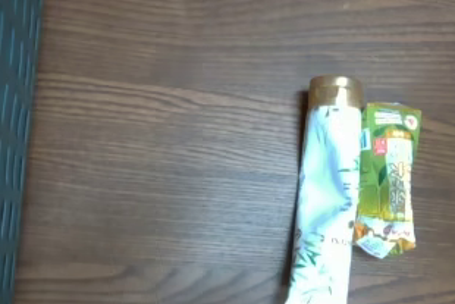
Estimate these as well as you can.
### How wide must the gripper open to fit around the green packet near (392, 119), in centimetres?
4.4 cm

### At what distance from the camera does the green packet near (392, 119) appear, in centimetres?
43.2 cm

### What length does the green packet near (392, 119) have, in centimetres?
13.9 cm

